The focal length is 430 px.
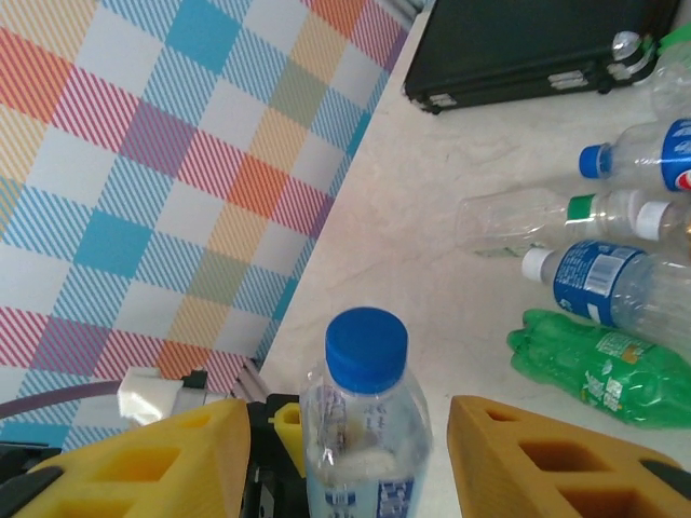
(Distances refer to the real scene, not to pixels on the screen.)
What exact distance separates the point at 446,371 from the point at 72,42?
62.4 centimetres

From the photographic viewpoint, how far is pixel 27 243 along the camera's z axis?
22.96 inches

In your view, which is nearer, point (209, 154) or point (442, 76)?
point (442, 76)

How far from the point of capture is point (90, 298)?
644mm

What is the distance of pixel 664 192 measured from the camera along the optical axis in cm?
32.5

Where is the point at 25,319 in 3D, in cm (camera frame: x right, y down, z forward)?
(-45.5, 8.6, 60.7)

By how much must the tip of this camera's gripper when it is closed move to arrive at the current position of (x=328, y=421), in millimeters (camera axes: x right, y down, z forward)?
(-6, 30, 79)

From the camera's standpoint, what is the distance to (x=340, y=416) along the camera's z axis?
169 millimetres

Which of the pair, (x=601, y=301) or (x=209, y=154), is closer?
(x=601, y=301)

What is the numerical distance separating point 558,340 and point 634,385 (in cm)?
5.9

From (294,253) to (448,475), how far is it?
0.489 metres

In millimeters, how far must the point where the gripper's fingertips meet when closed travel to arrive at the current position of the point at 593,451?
47

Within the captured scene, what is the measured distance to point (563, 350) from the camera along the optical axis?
0.324 m

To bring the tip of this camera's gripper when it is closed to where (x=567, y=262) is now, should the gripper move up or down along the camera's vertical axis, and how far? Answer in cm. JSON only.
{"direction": "up", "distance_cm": 3.3}

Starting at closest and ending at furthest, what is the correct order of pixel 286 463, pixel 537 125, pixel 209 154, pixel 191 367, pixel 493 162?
pixel 286 463, pixel 537 125, pixel 493 162, pixel 209 154, pixel 191 367

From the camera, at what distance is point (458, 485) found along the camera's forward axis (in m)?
0.087

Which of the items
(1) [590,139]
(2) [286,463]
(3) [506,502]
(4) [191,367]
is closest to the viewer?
(3) [506,502]

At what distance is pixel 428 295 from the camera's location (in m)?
0.519

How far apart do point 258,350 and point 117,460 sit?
782mm

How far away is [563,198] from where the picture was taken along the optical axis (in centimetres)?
37.2

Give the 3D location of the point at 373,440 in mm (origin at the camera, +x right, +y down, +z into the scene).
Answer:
(13, 73, 170)

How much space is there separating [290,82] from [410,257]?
37.8 centimetres

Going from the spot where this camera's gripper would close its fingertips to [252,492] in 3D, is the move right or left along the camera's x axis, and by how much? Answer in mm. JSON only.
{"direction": "left", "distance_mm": 54}

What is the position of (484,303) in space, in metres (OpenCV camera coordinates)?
(0.154, 0.047, 0.455)

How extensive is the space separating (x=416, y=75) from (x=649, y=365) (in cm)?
44.4

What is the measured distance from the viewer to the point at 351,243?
67.5cm

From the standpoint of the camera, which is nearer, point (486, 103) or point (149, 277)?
point (486, 103)
